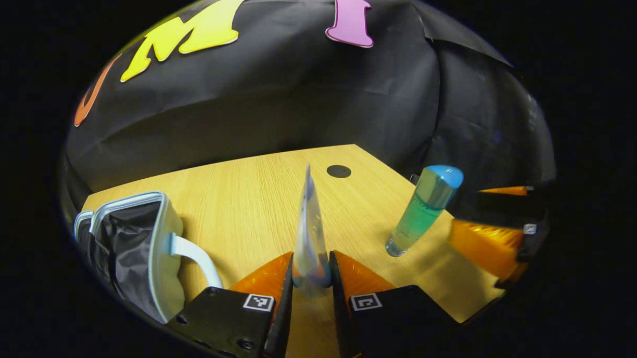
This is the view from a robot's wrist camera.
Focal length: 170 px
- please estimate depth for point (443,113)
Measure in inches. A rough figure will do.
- 15 inches
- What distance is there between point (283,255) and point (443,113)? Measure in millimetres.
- 601 millimetres
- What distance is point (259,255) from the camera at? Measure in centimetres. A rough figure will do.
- 17 centimetres
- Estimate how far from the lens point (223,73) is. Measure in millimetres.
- 227 millimetres
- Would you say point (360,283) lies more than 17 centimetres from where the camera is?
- nope
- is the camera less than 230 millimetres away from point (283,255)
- yep
